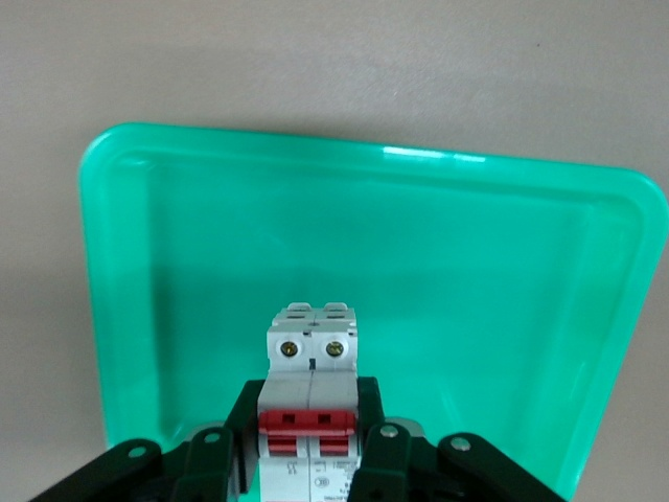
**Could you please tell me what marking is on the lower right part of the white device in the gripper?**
Small dark printed text and symbols

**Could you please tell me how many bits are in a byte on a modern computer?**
There are eight bits in a byte on a modern computer.

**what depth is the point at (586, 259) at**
I'd say 0.256 m.

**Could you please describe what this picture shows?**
A black gripper holds a white circuit breaker with a red switch over an empty green plastic tray on a plain greyish surface.

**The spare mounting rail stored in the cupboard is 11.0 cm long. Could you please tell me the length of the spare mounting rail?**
The spare mounting rail is 11.0 cm long.

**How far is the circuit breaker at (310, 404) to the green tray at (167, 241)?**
Around 0.170 m.

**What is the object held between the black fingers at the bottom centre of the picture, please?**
A circuit breaker

